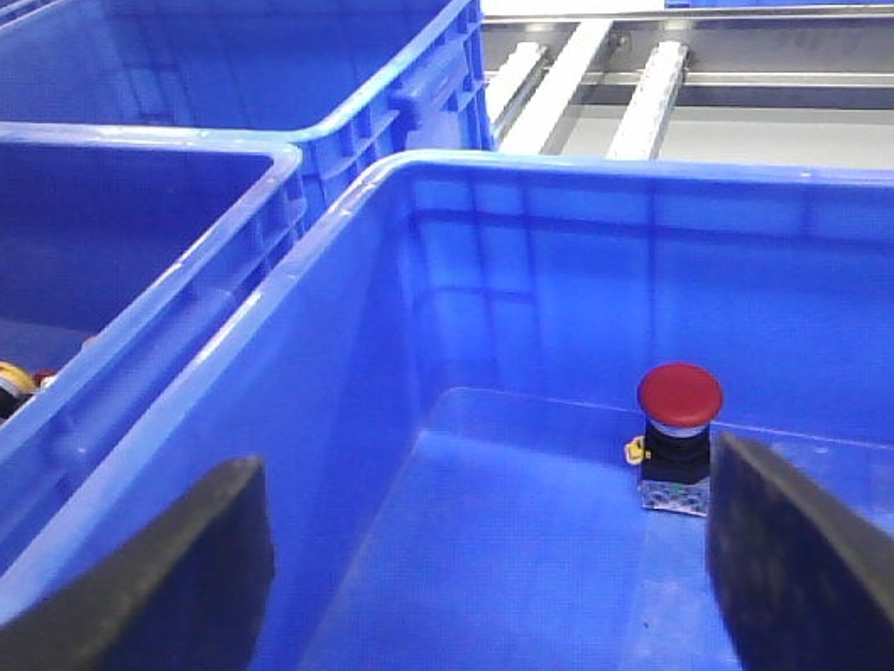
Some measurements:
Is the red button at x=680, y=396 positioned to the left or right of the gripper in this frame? right
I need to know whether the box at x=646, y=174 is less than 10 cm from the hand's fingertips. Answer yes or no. no
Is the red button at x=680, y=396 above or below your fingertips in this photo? above
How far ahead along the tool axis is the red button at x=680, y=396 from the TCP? around 23.4 cm
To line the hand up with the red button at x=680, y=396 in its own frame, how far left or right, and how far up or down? 9.2 cm to the right, 10.9 cm down
